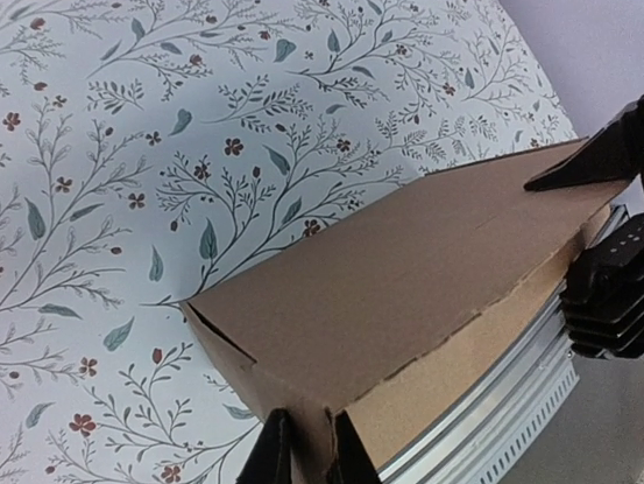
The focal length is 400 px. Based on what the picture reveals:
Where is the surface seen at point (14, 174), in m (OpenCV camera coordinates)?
(-0.243, -0.051, 0.246)

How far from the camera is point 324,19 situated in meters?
0.387

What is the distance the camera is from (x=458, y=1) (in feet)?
1.629

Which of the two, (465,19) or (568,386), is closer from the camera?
(568,386)

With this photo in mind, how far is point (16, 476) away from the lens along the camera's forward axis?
0.206m

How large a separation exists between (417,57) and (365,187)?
0.640 feet

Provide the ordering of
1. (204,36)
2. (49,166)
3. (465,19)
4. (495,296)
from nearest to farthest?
(495,296)
(49,166)
(204,36)
(465,19)

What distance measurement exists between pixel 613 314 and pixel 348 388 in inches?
2.95

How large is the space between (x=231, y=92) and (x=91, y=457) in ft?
1.070

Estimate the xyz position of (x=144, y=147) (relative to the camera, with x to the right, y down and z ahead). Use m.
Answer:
(-0.143, -0.075, 0.293)

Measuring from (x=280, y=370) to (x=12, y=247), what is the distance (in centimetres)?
26.1

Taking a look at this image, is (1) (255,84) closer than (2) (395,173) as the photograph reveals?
Yes

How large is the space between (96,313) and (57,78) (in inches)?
7.98

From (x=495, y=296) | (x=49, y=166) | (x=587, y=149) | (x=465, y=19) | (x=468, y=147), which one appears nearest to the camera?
(x=495, y=296)

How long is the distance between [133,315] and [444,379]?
0.743ft

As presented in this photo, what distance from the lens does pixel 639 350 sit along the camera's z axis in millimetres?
88

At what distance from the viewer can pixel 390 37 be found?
42.0 centimetres

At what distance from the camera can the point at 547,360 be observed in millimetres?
431

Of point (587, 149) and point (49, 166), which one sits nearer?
point (587, 149)

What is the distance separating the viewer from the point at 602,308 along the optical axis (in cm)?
9.2

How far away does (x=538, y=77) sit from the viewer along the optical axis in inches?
21.29

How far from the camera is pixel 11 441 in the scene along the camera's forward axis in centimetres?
21.1

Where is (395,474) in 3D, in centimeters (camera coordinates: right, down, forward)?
(7.0, 21.8, 32.7)
